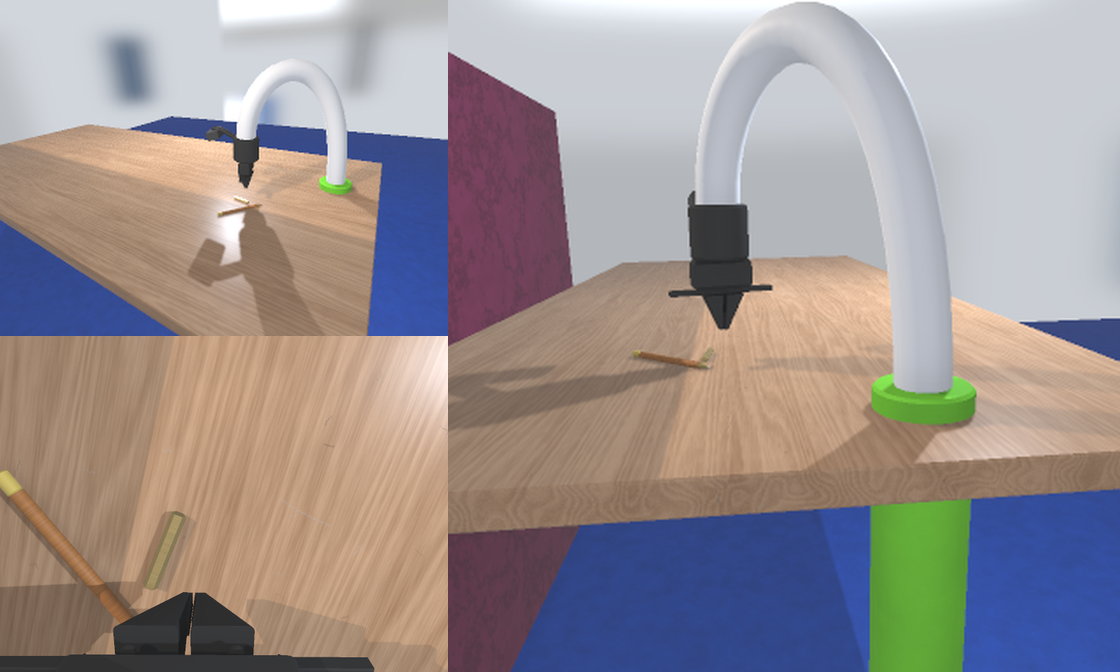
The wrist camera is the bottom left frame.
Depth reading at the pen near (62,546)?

About 17.4 cm

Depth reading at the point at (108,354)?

About 15.7 cm

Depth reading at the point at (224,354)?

About 15.8 cm

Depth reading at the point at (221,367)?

About 15.9 cm

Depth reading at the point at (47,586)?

About 18.8 cm

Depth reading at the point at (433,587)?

About 19.3 cm

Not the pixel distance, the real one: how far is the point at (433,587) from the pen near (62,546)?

About 21.4 cm

